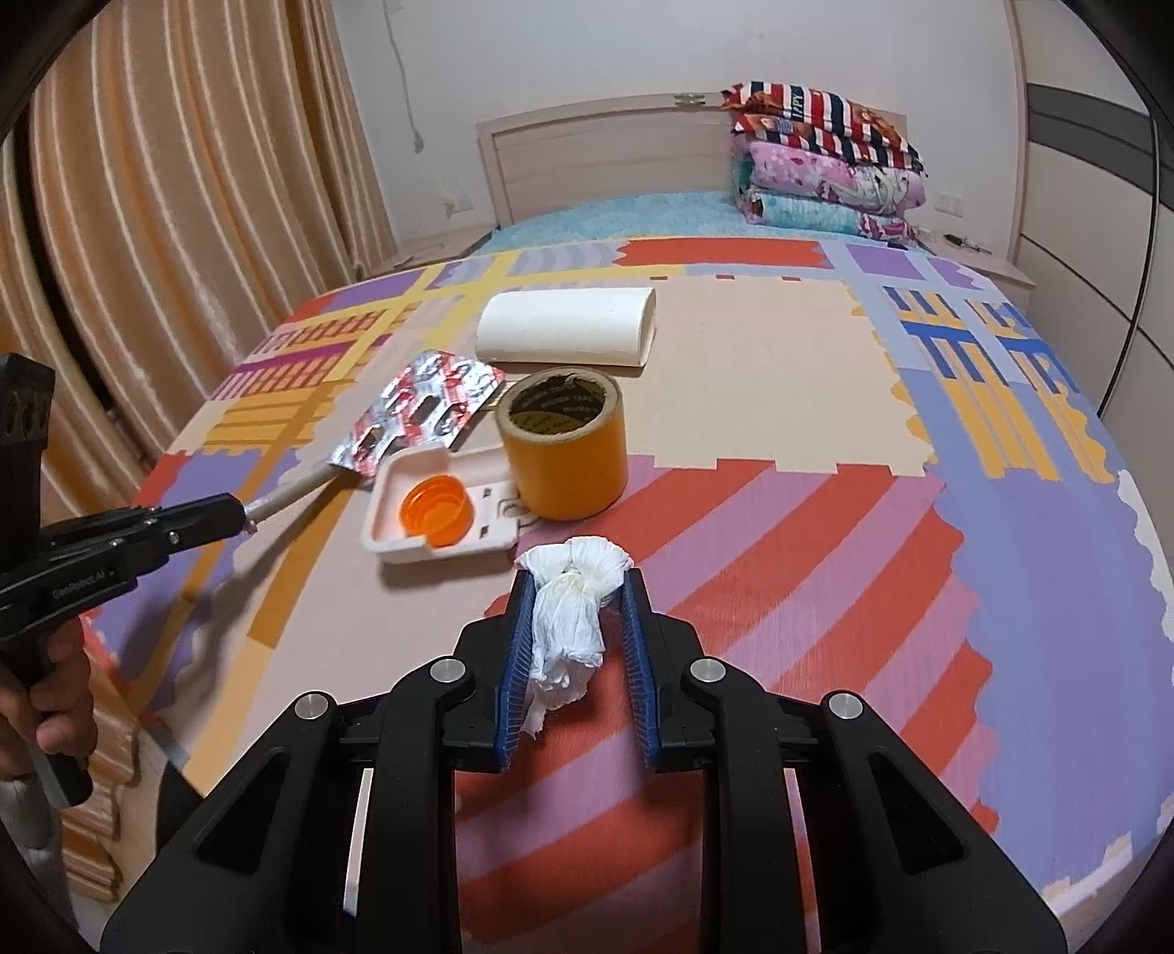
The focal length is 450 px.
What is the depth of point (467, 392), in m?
0.233
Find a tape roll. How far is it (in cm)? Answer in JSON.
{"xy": [552, 455], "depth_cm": 15.3}
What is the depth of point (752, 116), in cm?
98.6
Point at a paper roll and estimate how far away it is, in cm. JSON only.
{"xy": [552, 326], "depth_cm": 23.7}
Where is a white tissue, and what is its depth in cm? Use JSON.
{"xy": [577, 574], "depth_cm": 12.1}
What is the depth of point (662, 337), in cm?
25.7
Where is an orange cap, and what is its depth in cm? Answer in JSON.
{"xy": [438, 508], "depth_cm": 17.9}
